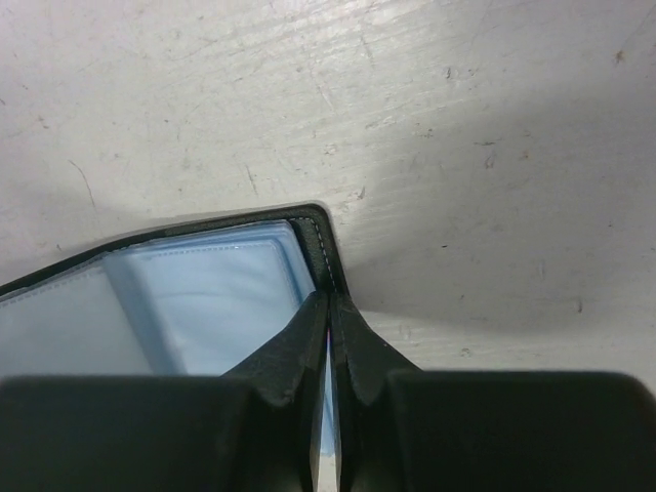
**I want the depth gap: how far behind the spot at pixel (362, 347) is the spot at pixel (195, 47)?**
33 mm.

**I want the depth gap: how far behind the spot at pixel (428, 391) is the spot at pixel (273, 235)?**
114 mm.

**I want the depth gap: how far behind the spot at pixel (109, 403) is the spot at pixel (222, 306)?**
134 mm.

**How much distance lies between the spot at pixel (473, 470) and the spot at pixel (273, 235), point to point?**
122 mm.

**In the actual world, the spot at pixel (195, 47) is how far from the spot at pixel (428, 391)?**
124 mm.

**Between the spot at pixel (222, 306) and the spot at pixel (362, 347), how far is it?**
87 mm.

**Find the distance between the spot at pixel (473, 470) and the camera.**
29 mm.

